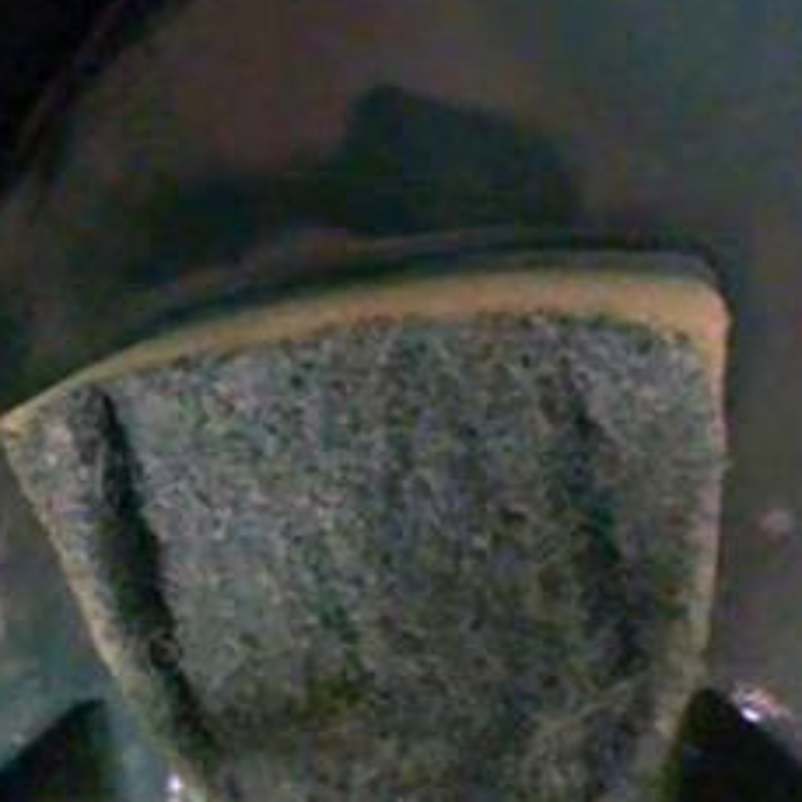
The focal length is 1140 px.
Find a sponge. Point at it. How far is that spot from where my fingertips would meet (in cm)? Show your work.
Where the fingertips would meet: pixel (394, 759), depth: about 9.5 cm
Sponge: pixel (376, 481), depth: about 8.3 cm
Ahead = object depth - fingertip depth = 8.3 - 9.5 = -1.2 cm
Right of the fingertips: about -0.1 cm
Down from the fingertips: about -2.5 cm
Total distance = sqrt(ahead^2 + right^2 + down^2) = sqrt((-1.2)^2 + (-0.1)^2 + (-2.5)^2) = 2.8 cm
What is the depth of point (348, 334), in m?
0.08
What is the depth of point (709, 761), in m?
0.08
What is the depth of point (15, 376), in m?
0.10
